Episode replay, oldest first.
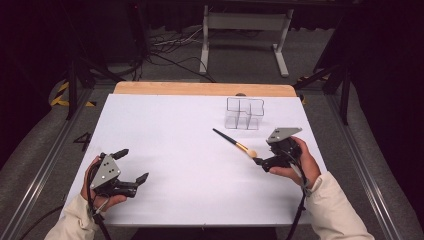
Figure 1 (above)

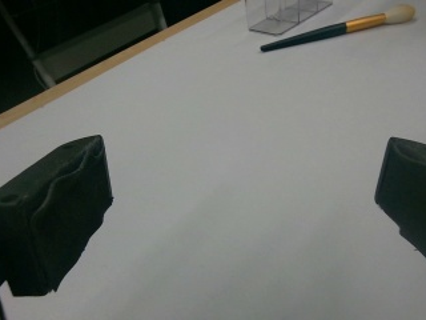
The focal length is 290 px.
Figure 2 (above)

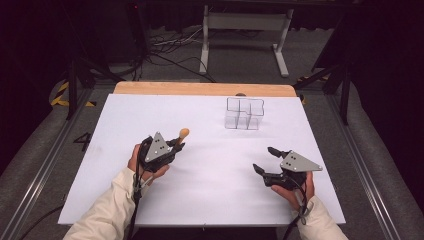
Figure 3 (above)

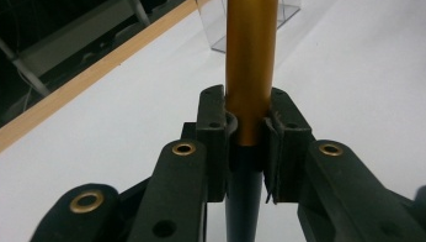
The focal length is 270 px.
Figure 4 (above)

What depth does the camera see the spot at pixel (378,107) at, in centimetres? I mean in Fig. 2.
23.6
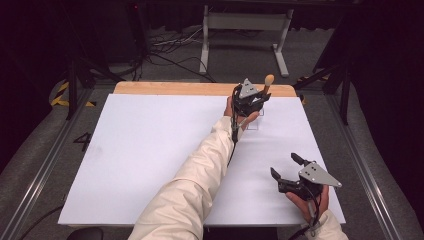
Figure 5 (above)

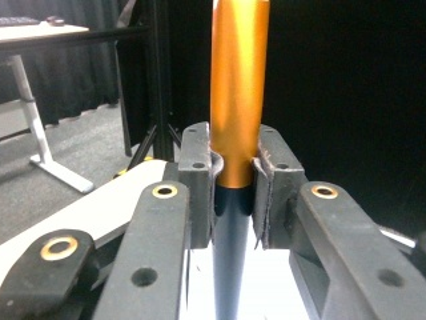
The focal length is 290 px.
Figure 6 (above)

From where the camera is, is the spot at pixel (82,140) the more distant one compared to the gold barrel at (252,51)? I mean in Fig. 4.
Yes
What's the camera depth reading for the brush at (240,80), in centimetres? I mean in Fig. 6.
8.6
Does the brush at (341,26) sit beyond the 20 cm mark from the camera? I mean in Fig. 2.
Yes
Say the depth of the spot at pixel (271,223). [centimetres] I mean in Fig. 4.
16.8
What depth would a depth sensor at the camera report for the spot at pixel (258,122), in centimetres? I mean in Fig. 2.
25.6
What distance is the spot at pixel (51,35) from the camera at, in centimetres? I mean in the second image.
154.3
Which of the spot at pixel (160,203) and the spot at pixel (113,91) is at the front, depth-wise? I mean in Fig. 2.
spot at pixel (160,203)
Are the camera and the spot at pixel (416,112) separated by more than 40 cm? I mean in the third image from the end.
No
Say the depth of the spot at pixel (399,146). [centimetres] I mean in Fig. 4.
18.0
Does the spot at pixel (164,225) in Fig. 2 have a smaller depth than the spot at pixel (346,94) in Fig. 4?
Yes
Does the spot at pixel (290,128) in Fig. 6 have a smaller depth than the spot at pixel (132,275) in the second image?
No
